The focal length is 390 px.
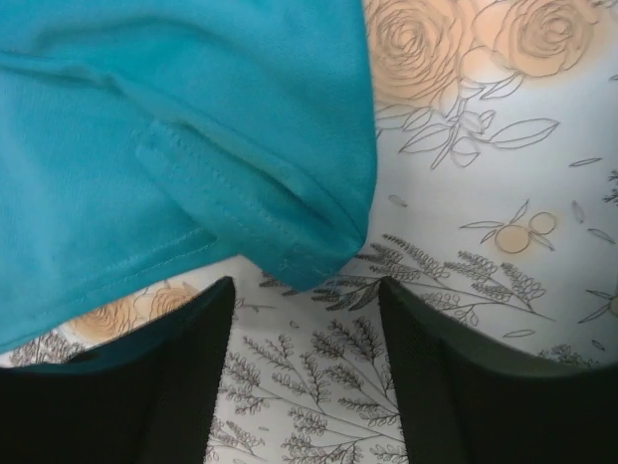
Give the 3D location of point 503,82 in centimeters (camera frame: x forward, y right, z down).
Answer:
(12.4, 6.2, -4.8)

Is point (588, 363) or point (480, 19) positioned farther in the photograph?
point (588, 363)

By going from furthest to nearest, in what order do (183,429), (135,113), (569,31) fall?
(135,113)
(569,31)
(183,429)

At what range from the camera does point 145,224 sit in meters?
0.157

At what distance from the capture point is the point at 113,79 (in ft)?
0.414

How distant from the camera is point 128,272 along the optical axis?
16.7 cm

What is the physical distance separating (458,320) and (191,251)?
109 mm

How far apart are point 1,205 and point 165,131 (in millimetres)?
98

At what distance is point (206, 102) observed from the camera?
0.132 m

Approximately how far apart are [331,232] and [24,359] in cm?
17.9

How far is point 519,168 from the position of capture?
0.428ft

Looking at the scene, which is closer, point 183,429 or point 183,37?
point 183,429

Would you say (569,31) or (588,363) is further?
(588,363)

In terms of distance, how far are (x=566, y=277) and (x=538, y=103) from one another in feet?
0.203

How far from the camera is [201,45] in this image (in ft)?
0.424

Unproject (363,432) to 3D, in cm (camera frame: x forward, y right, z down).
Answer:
(17.3, 2.5, 9.0)

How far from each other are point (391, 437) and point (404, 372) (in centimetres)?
8.5

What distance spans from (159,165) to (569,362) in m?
0.167

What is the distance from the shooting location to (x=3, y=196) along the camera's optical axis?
0.167 meters

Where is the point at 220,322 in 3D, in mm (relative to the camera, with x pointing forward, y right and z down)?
(121, -28, 28)

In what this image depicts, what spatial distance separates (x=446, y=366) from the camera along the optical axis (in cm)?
7.4

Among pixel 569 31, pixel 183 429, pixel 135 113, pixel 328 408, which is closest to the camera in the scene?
pixel 183 429

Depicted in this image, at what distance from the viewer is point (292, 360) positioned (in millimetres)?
169
